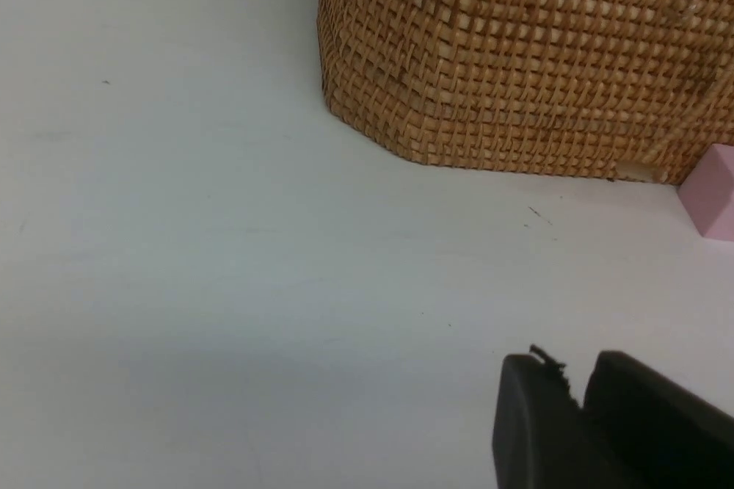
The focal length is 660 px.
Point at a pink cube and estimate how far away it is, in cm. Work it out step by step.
Position in the image: (728, 189)
Endpoints: (727, 146), (727, 240)
Span in the image = 240 - 146 = 94 px
True span ≈ 4.7 cm
Depth = focal length * true span / span in the image = 660 * 4.7 / 94 = 33.0 cm
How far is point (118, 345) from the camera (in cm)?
23.2
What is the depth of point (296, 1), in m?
0.433
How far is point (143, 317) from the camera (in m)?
0.242
